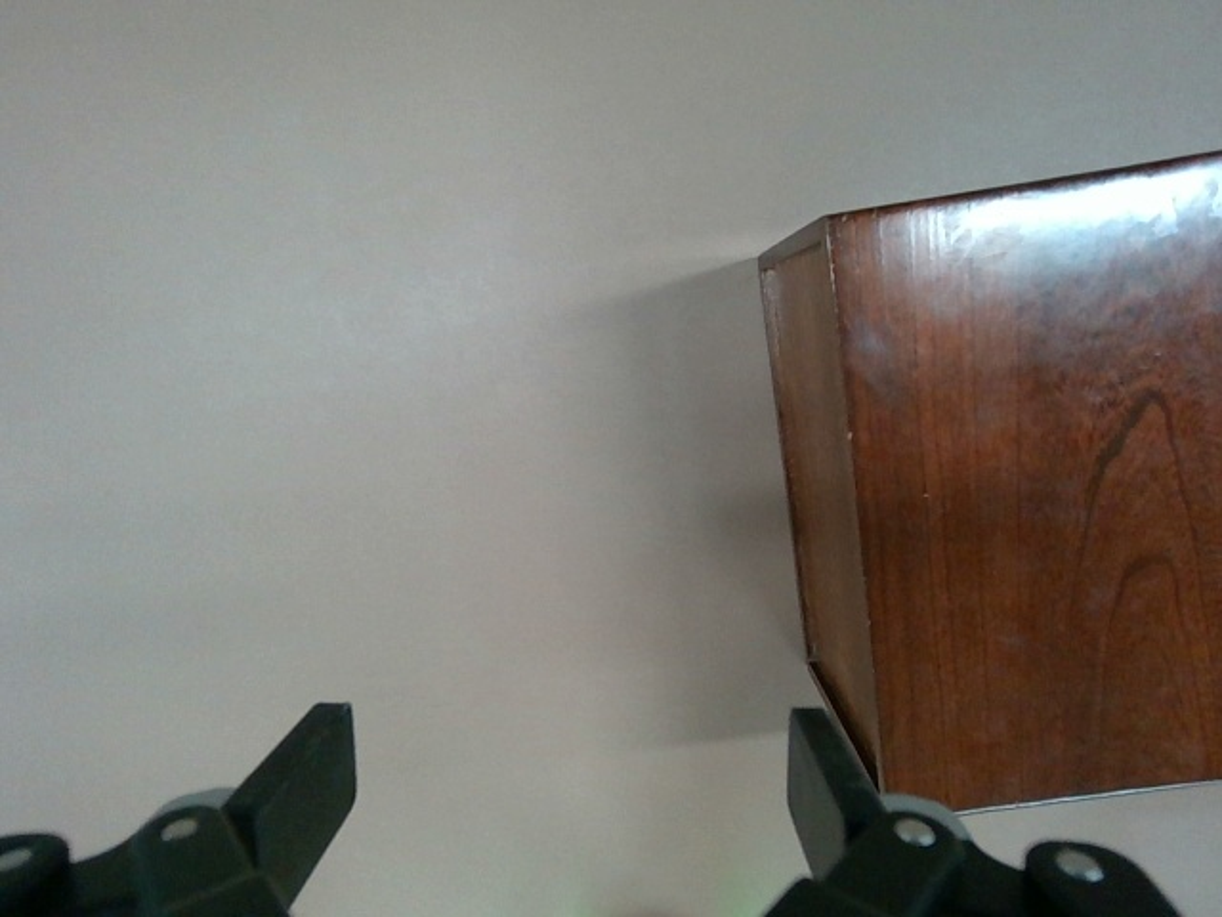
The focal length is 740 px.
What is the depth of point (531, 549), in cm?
62.3
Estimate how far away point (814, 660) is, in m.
0.612
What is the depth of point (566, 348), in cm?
59.4
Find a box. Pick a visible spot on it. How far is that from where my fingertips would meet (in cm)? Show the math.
Where the fingertips would meet: at (570, 746), depth ≈ 16.4 cm
Box: at (1032, 478), depth ≈ 39.1 cm
Ahead = object depth - fingertip depth = 39.1 - 16.4 = 22.7 cm
Right of the fingertips ≈ 23.1 cm
Down from the fingertips ≈ -5.6 cm
Distance = √(ahead² + right² + down²) = √(22.7² + 23.1² + (-5.6)²) = 32.9 cm
